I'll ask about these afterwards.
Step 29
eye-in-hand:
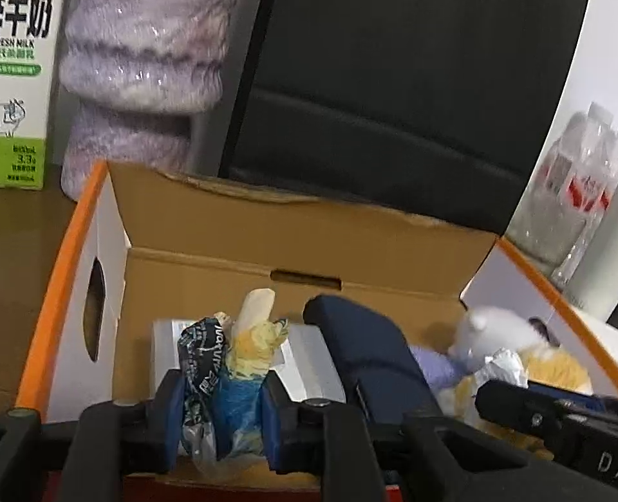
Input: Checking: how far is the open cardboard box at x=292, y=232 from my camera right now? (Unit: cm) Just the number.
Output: 34.9
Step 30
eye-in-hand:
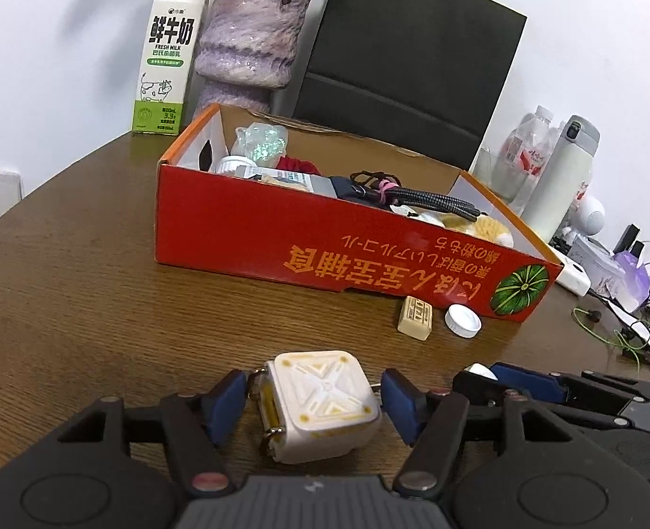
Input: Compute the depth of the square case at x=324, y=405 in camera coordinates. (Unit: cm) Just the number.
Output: 12.8
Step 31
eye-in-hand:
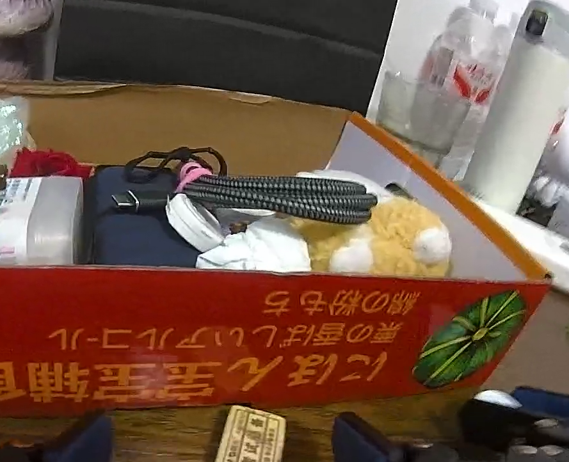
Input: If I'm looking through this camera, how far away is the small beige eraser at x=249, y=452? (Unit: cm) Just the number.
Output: 14.7
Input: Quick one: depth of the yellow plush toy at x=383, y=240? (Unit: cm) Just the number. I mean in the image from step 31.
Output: 21.9
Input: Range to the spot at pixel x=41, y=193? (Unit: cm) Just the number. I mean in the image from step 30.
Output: 25.2
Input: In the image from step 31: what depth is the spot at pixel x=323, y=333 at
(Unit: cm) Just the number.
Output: 15.9
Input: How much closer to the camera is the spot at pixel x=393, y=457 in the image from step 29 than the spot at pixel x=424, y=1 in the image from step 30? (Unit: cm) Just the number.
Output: 26.0
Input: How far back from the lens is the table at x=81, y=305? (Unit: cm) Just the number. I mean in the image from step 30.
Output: 17.2
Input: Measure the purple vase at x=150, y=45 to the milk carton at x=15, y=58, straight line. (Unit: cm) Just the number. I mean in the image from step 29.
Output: 12.1
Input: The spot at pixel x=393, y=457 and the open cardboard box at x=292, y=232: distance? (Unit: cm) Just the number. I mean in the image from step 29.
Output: 26.2
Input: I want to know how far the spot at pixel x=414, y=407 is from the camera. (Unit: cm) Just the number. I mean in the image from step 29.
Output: 21.6
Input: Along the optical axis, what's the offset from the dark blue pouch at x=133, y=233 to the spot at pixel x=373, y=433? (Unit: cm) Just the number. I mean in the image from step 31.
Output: -6.8
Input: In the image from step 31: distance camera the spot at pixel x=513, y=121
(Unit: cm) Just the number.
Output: 40.1
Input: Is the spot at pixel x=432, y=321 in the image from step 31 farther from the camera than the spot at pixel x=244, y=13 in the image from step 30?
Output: no
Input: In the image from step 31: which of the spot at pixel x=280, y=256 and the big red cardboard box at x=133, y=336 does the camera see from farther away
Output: spot at pixel x=280, y=256
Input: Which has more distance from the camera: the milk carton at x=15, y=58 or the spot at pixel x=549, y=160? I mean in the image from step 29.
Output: spot at pixel x=549, y=160
